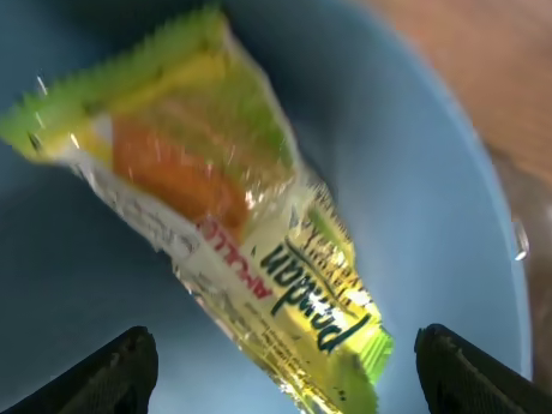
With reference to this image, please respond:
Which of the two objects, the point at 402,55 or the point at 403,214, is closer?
the point at 402,55

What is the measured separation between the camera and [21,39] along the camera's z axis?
0.340 ft

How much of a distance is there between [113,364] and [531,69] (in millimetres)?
241

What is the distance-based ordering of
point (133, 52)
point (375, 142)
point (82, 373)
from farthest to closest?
point (375, 142) > point (133, 52) > point (82, 373)

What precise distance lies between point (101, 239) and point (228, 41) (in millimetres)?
65

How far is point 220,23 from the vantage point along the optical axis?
0.101 meters

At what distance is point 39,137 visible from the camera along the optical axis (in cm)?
8.7

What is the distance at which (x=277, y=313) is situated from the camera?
10.8 centimetres

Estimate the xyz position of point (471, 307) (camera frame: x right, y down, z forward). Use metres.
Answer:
(0.063, 0.032, 0.123)

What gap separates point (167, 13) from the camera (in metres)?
0.119

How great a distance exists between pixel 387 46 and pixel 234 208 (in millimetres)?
59

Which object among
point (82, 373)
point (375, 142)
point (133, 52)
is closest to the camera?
point (82, 373)

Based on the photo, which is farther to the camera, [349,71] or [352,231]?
[352,231]

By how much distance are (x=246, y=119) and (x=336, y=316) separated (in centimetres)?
6.2

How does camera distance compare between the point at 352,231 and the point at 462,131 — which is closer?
the point at 462,131

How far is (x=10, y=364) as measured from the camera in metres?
0.101

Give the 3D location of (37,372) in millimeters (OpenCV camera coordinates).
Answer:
(-63, 44, 103)

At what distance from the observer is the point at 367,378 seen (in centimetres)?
11.6

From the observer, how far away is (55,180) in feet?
0.347

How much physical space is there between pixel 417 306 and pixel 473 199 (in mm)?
42

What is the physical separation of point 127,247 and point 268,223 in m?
0.043

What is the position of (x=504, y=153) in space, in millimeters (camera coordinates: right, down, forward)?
(117, -28, 196)

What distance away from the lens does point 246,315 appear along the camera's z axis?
0.345ft
